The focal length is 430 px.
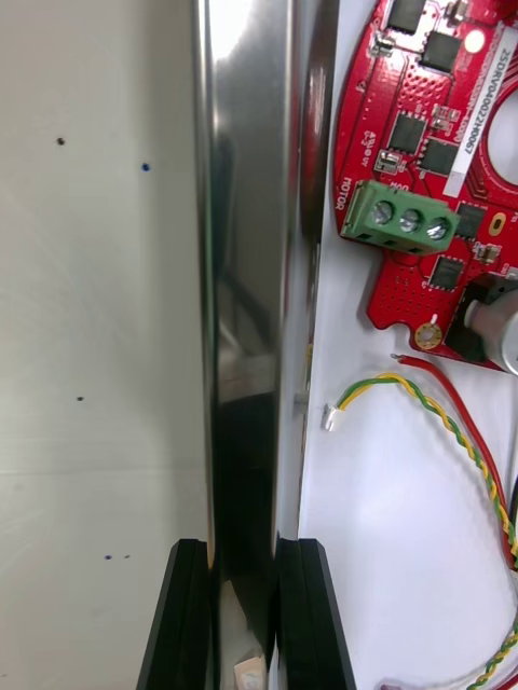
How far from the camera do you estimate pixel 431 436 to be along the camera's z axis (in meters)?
0.134

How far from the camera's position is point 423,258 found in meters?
0.112

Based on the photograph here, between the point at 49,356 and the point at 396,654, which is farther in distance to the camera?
the point at 396,654

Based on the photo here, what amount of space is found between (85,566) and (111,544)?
0.043 ft

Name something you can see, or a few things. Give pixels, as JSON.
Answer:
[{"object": "round red circuit board", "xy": [432, 162]}, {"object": "green connector block", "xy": [398, 221]}]

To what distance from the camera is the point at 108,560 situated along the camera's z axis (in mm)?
140

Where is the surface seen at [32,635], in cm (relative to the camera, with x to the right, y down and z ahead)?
(-7.8, 10.4, 15.1)

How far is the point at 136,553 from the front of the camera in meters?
0.140

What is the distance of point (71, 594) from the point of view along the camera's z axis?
145 mm

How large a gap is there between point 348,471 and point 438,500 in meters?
0.036

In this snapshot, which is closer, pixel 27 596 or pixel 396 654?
pixel 27 596

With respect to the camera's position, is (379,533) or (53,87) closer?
(53,87)

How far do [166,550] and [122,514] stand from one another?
2.0 cm

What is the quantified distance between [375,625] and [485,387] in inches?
4.17

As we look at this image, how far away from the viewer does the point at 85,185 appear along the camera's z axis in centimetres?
9.8

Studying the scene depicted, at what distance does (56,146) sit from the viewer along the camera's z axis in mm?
96

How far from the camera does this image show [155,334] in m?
0.113

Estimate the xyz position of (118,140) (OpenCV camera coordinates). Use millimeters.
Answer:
(-30, -46, 96)
